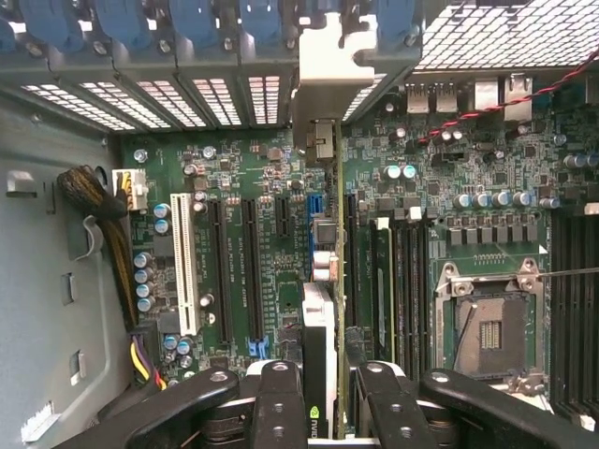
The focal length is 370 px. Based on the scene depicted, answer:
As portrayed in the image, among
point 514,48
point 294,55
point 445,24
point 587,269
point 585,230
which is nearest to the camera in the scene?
point 294,55

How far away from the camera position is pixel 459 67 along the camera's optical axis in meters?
0.197

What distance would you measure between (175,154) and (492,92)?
0.191 m

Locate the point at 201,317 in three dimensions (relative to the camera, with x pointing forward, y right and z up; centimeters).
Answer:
(23.4, -6.2, -5.6)

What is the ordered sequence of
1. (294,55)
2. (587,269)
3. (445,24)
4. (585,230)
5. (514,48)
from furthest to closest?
(585,230) > (587,269) > (514,48) > (445,24) > (294,55)

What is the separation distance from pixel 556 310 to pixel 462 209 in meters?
0.096

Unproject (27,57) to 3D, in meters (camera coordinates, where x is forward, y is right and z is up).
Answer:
(0.116, -0.086, 0.055)

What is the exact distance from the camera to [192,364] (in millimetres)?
237

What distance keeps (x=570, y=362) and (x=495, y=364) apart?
53 millimetres

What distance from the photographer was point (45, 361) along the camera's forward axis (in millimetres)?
152

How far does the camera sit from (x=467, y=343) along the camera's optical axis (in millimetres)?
246

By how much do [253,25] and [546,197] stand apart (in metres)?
0.228

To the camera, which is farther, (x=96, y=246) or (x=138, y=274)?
(x=138, y=274)

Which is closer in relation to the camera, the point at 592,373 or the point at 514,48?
the point at 514,48

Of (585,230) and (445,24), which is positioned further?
(585,230)

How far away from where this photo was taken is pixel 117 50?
0.117m

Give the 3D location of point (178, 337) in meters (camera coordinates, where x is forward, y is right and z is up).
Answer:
(0.233, -0.076, -0.069)

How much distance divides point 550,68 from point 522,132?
0.126 feet

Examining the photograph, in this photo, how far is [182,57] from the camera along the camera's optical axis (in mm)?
120

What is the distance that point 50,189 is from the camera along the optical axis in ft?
0.531

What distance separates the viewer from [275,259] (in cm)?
23.6

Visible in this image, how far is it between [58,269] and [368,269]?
17.1 centimetres

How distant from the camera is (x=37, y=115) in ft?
0.502
